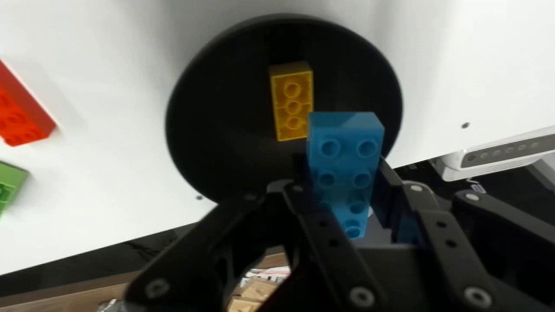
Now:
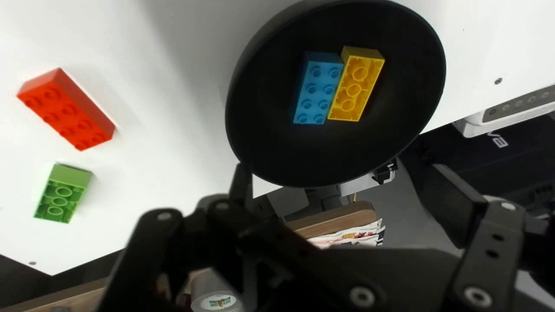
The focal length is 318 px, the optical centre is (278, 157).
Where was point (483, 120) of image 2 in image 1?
[461, 165]
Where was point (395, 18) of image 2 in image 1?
[349, 45]
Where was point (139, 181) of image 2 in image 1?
[81, 186]
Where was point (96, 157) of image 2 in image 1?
[33, 156]
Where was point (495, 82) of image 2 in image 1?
[462, 126]
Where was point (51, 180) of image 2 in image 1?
out of view
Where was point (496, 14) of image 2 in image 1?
[462, 57]
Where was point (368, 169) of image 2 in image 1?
hidden
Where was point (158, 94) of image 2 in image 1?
[105, 96]
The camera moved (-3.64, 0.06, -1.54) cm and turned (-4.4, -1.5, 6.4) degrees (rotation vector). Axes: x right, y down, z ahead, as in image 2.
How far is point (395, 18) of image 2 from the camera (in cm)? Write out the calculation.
Match in image 1: (349, 45)
Lens distortion: small
Without the rotation = (349, 45) rotated by (4.4, 1.5, -6.4) degrees = (345, 8)
Parallax in x = 345 - 395 = -50 px
Pixels from centre = 345 - 278 = 67 px
Depth = (focal length · move right - pixels from centre · move ahead) / parallax = (318 · (-3.64) - 67 · (-1.54)) / (-50) = (-1157.52 - (-103.18)) / (-50) = -1054.34 / (-50) = 21.1 cm
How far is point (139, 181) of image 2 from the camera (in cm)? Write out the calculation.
Match in image 1: (81, 186)
Lens distortion: small
Without the rotation = (81, 186) rotated by (4.4, 1.5, -6.4) degrees = (97, 182)
Parallax in x = 97 - 139 = -42 px
Pixels from centre = 97 - 278 = -181 px
Depth = (focal length · move right - pixels from centre · move ahead) / parallax = (318 · (-3.64) - (-181) · (-1.54)) / (-42) = (-1157.52 - 278.74) / (-42) = -1436.26 / (-42) = 34.2 cm
